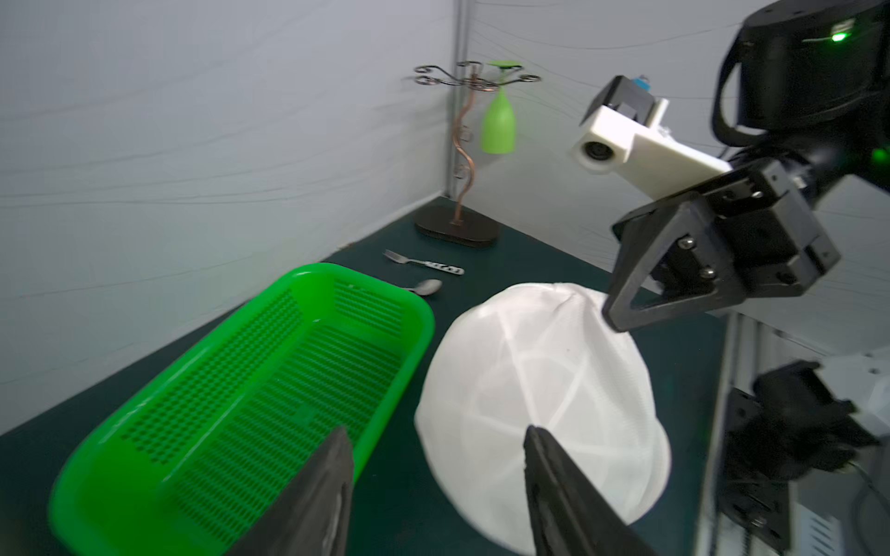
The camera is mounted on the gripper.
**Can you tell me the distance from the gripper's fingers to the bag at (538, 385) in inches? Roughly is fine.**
About 4 inches

